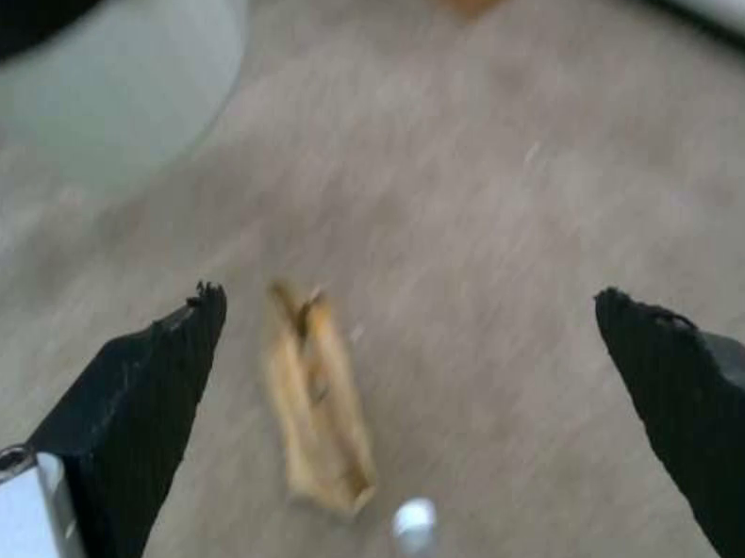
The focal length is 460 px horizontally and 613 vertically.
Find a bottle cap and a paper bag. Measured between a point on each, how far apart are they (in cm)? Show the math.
Bottle cap: pixel (416, 520), depth ≈ 41.9 cm
Paper bag: pixel (318, 406), depth ≈ 43.1 cm
Offset across the image ≈ 11.8 cm
Depth offset = 43.1 − 41.9 = 1.2 cm
Distance = √(offset across the image² + depth offset²) = √(11.8² + 1.2²) = 11.9 cm
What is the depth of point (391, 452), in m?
0.45
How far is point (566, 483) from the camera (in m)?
0.45
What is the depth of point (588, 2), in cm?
100.0
